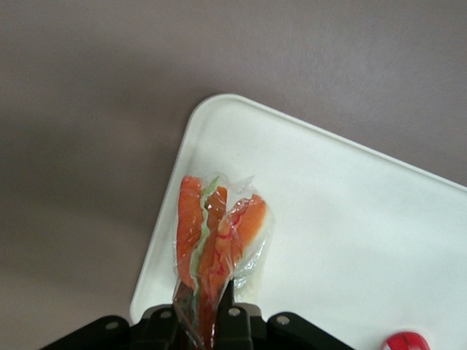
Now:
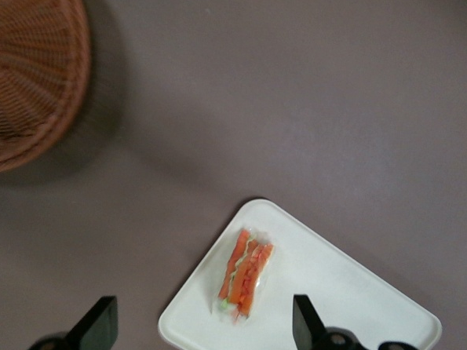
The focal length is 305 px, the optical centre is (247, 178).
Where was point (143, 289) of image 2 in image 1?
[97, 273]
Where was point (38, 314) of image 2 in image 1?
out of view
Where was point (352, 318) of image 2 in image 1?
[418, 255]
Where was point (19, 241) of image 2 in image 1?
out of view
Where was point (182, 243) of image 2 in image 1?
[126, 197]
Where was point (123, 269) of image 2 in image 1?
[60, 252]
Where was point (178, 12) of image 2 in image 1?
out of view
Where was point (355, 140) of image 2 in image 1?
out of view
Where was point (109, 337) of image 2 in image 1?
on the gripper
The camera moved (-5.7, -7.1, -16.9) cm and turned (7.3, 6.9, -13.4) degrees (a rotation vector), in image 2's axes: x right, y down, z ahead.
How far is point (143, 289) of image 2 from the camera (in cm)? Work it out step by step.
Match in image 1: (97, 273)
Lens distortion: small
Corrected for the turn = (97, 273) rotated by (-7.3, -6.9, 13.4) degrees = (15, 279)
Shift in x = 15 - 143 = -128 px
Pixels from centre = 15 - 247 = -232 px
Depth = (focal length · move right - pixels from centre · move ahead) / shift = (305 · (-5.7) - (-232) · (-16.9)) / (-128) = (-1738.5 - 3920.8) / (-128) = -5659.3 / (-128) = 44.2 cm
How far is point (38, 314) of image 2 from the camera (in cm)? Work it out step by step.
Match in image 1: out of view, so can't triangulate
Depth by eye ≈ 44.4 cm
